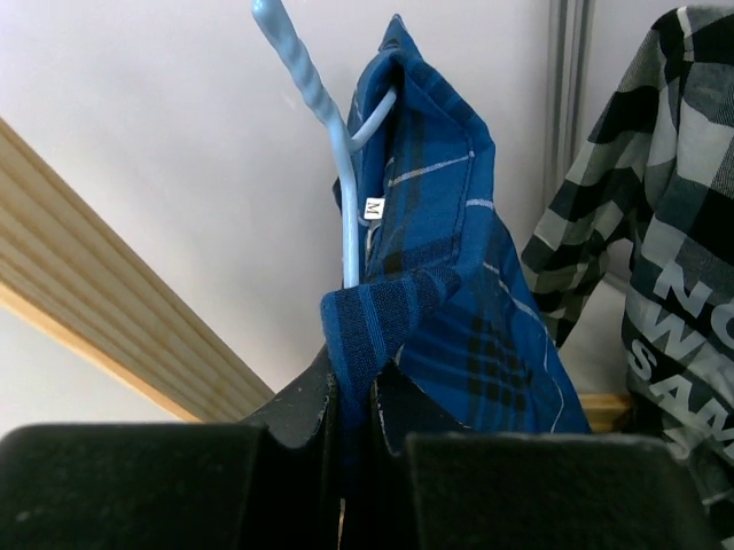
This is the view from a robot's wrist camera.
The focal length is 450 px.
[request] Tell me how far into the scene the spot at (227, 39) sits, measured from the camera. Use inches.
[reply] 11.7 inches
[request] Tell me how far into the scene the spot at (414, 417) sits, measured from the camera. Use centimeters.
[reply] 8.0 centimeters
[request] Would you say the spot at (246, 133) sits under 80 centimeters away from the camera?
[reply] Yes
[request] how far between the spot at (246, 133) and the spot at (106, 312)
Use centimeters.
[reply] 20.3 centimeters
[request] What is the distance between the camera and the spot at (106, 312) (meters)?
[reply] 0.177 meters
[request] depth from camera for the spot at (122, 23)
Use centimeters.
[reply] 26.2 centimeters
